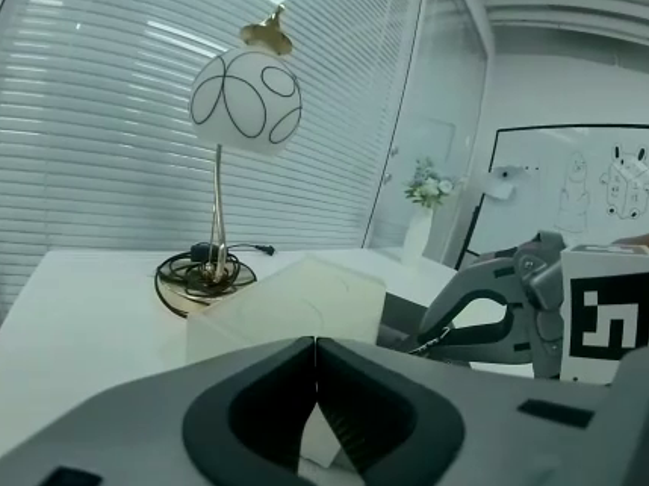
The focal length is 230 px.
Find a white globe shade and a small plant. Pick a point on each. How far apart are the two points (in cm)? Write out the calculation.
White globe shade: at (247, 102), depth ~ 19.7 cm
Small plant: at (428, 188), depth ~ 65.9 cm
Difference across the image ~ 41.2 cm
Depth difference = 65.9 - 19.7 = 46.2 cm
Distance = sqrt(difference across the image**2 + depth difference**2) = sqrt(41.2**2 + 46.2**2) = 61.9 cm
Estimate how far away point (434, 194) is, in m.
0.654
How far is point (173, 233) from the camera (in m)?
0.436
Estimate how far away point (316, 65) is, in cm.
52.7
